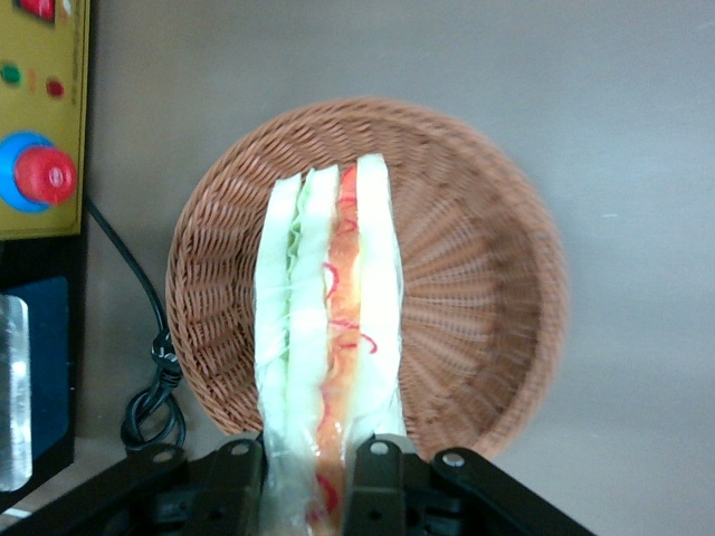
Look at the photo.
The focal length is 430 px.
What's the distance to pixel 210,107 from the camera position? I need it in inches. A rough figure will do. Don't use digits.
fourteen inches
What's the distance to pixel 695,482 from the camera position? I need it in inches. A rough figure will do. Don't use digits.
fourteen inches
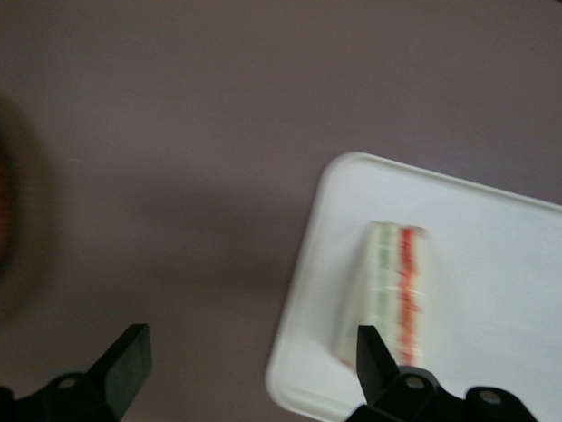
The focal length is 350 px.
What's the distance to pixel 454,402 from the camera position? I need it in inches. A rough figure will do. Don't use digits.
four inches
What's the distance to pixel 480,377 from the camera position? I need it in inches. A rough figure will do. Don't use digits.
thirteen inches
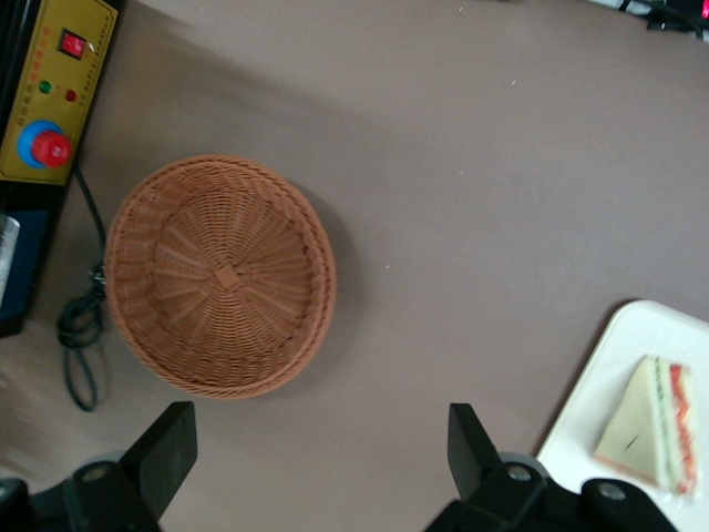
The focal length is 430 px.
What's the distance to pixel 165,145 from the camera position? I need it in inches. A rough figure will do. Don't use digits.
twenty-two inches
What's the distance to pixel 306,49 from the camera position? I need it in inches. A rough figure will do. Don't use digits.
twenty inches
